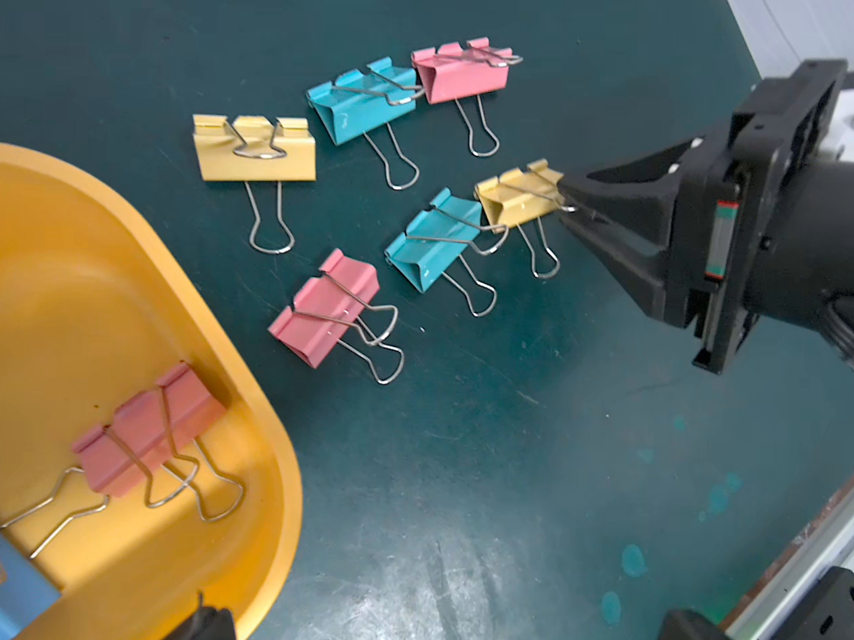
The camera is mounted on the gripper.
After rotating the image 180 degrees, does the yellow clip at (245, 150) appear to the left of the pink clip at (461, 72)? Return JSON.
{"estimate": "no"}
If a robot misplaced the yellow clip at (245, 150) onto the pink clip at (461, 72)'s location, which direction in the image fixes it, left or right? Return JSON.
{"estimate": "left"}
